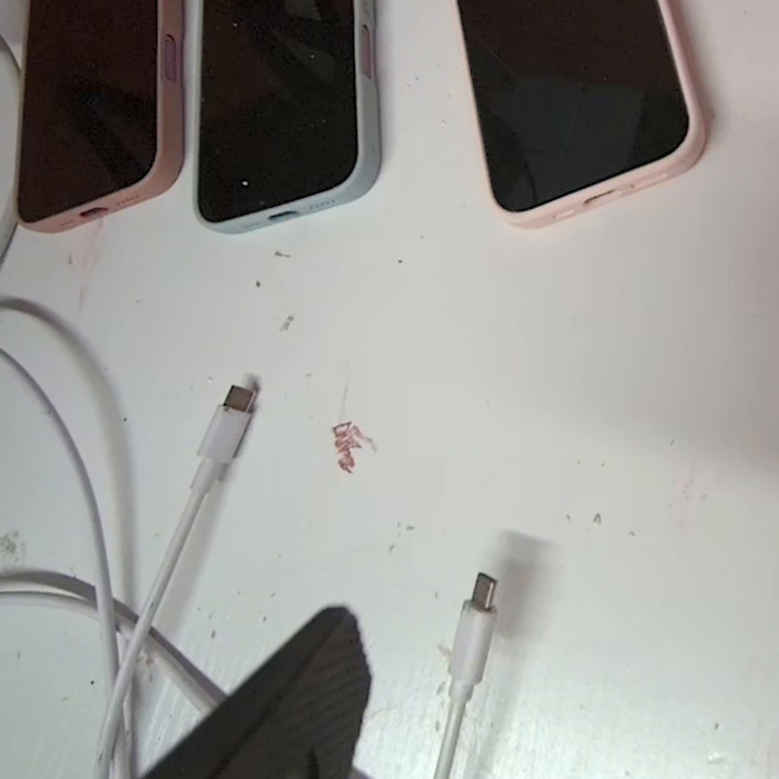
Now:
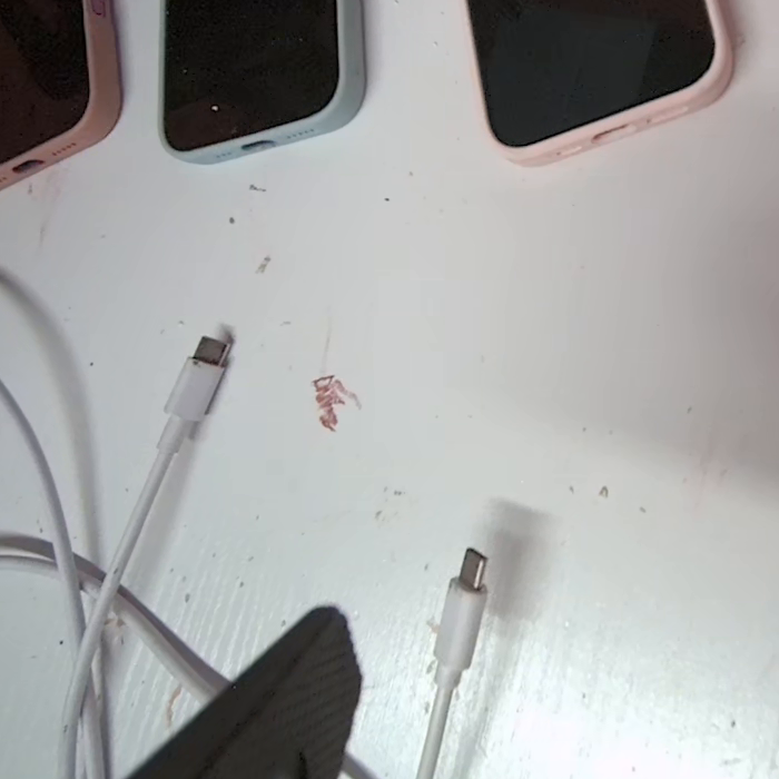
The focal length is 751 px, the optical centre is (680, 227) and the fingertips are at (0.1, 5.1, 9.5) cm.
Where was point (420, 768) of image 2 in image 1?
out of view
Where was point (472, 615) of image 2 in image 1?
[483, 634]
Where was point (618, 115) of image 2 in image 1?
[606, 181]
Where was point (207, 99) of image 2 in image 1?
[238, 175]
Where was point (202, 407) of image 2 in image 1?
[231, 450]
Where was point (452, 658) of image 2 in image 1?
[464, 673]
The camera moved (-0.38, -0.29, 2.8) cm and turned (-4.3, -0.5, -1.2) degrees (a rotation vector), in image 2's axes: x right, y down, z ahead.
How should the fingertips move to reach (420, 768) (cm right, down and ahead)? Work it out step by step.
In image 1: out of view, so can't triangulate
Estimated depth ~ 18.4 cm
Right of the camera ~ -6.4 cm
Down from the camera ~ 12.4 cm
From the fingertips = (right, down, depth) - fingertips = (-6.4, 12.4, 18.4) - (0.1, 5.1, 9.5) = (-6.5, 7.3, 8.9) cm
Would closing now pinch that exact spot? no
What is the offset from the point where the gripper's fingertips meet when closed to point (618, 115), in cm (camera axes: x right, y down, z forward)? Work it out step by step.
In image 1: (606, 181)
Lens distortion: small
Corrected for the turn = (606, 181) rotated by (4.3, 0.5, 1.2) degrees = (614, 123)
Shift in y = 123 - 115 = 8 px, too small to triangulate
Estimated depth ~ 20.6 cm
Right of the camera ~ -1.7 cm
Down from the camera ~ -2.9 cm
From the fingertips = (right, down, depth) - fingertips = (-1.7, -2.9, 20.6) - (0.1, 5.1, 9.5) = (-1.8, -8.0, 11.1) cm
Would closing now pinch that exact spot? no
